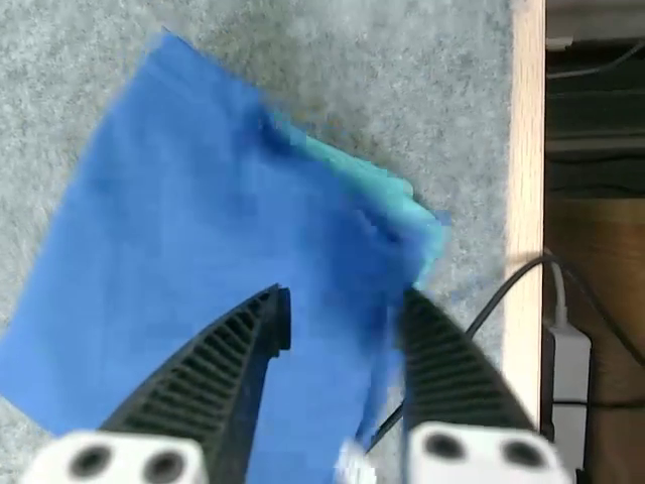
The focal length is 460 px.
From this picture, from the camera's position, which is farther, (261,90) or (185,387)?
(261,90)

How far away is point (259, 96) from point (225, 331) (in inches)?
4.81

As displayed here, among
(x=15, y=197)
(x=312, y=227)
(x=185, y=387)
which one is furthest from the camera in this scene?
(x=15, y=197)

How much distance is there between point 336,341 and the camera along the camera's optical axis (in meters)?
0.204

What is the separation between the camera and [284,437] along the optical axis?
0.706 ft

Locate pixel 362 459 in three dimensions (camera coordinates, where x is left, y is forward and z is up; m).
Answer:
(-0.021, 0.212, -0.103)

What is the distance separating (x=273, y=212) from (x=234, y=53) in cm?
7.1

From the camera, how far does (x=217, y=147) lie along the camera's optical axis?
7.88 inches

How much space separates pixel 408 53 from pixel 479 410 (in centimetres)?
14.9

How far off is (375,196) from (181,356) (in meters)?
0.120

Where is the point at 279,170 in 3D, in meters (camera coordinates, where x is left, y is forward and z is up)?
(0.016, 0.197, 0.028)

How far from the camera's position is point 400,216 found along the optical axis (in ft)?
0.644

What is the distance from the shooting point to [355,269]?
0.197 meters

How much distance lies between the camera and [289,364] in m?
0.209

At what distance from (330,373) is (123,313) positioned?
0.101 m

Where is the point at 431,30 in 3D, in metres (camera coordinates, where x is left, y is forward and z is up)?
(-0.047, 0.187, 0.084)

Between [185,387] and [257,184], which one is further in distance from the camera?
[257,184]

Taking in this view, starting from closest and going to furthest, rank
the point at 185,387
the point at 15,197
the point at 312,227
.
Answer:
the point at 185,387 < the point at 312,227 < the point at 15,197

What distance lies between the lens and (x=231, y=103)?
197 mm

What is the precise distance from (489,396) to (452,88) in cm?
13.7

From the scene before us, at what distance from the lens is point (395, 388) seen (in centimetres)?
20.5

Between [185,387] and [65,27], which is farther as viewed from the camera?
[65,27]

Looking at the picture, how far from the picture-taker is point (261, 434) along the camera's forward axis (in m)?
0.217
